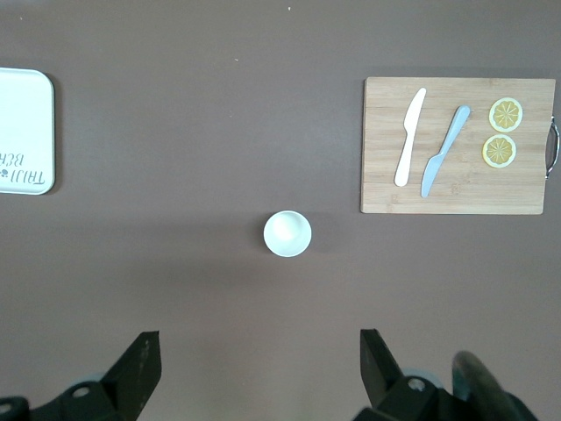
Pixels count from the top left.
- Is the wooden cutting board at [455, 145] more than 280 mm from where the picture was taken?
- yep
- Is the spot at pixel [172, 35] more than 300 mm from where the picture was taken?
- yep
- Is the spot at pixel [192, 300] more than 1000 mm from where the picture was taken?
- nope
- Is the spot at pixel [164, 236] more than 790 mm from where the picture was taken?
- nope
- Is the spot at pixel [74, 391] more than 55 mm from where the picture was taken?
- yep
- Is the spot at pixel [251, 361] more than 400 mm from where the picture was taken?
- yep
- Report the point-to-point distance between the spot at pixel [214, 280] and the wooden cutting board at [455, 145]. Give it in mm.
- around 504 mm
- Range to the spot at pixel [214, 280]? Give it in mm.
- around 643 mm
